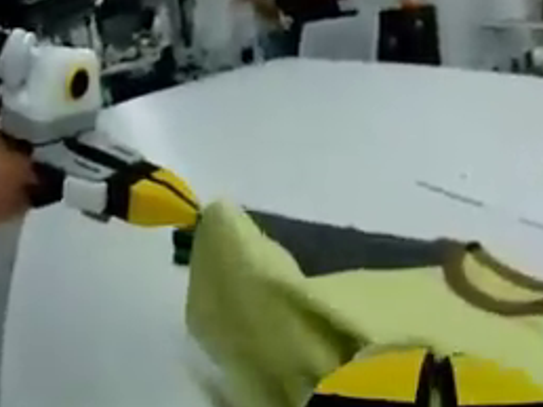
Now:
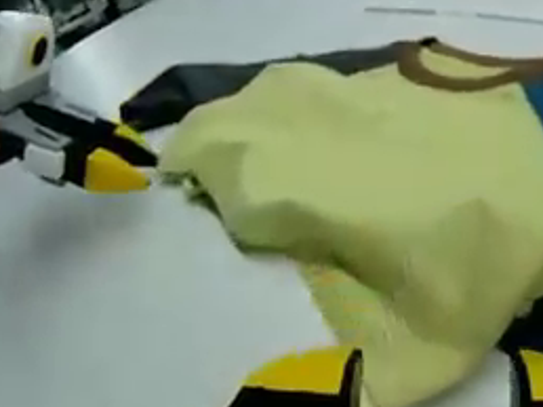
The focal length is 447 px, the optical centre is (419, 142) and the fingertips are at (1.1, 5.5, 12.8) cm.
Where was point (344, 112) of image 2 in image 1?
[389, 313]
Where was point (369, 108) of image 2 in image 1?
[412, 313]
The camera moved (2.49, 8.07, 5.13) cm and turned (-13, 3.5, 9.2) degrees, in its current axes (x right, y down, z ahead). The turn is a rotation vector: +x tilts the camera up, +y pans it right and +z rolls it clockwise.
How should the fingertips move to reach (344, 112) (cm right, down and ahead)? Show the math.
Same point in image 1: (389, 313)
Lens distortion: too large to triangulate
Depth by eye ≈ 28.2 cm
Right of the camera = (x − centre x) × depth / focal length = (344 − 419) × 28.2 / 447 = -4.7 cm
Down from the camera = (y − centre y) × depth / focal length = (112 − 142) × 28.2 / 447 = -1.9 cm
Offset = (right, down, depth) − fingertips = (-4.7, -1.9, 28.2) − (1.1, 5.5, 12.8) = (-5.8, -7.4, 15.4) cm
Between the fingers? no
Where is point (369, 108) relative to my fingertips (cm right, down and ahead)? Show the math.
Same point in image 1: (412, 313)
Lens distortion: too large to triangulate
Depth by eye ≈ 29.1 cm
Right of the camera = (x − centre x) × depth / focal length = (369 − 419) × 29.1 / 447 = -3.3 cm
Down from the camera = (y − centre y) × depth / focal length = (108 − 142) × 29.1 / 447 = -2.2 cm
Offset = (right, down, depth) − fingertips = (-3.3, -2.2, 29.1) − (1.1, 5.5, 12.8) = (-4.4, -7.7, 16.3) cm
Between the fingers? no
